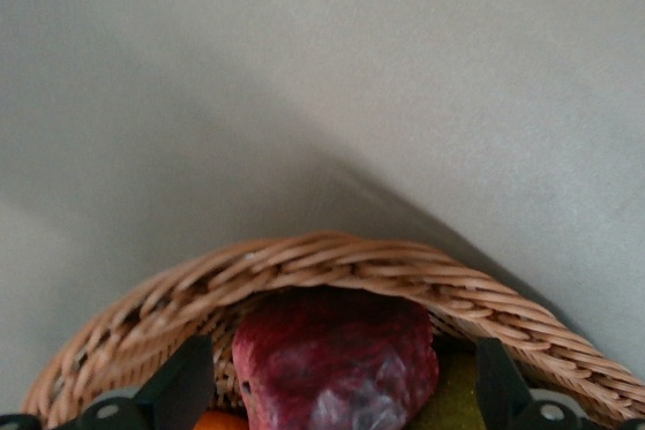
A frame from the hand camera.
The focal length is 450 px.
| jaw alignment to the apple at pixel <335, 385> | 3 mm to the left, then 5 mm down. |
